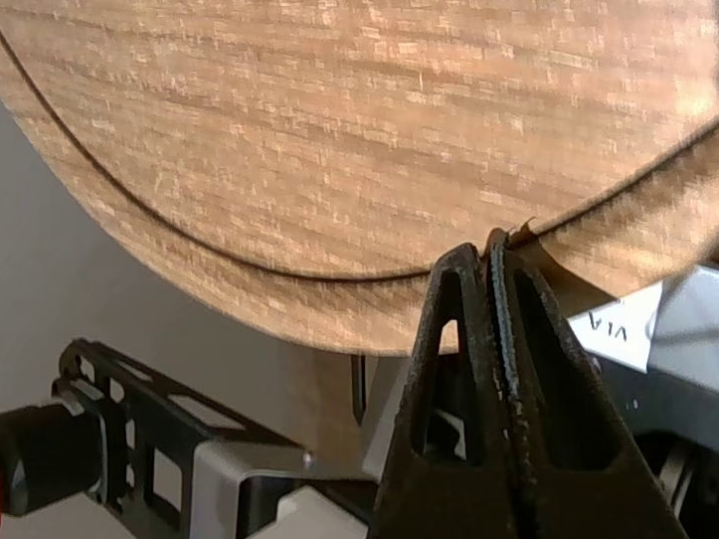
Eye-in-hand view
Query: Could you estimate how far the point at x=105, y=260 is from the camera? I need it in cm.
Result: 85.9 cm
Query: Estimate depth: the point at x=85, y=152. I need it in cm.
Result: 23.7 cm
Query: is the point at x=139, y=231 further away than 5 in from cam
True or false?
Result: True
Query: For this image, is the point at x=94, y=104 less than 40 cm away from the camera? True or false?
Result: True
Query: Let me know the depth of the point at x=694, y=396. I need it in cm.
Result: 47.3 cm
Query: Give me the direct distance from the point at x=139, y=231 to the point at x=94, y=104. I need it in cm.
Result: 4.9 cm
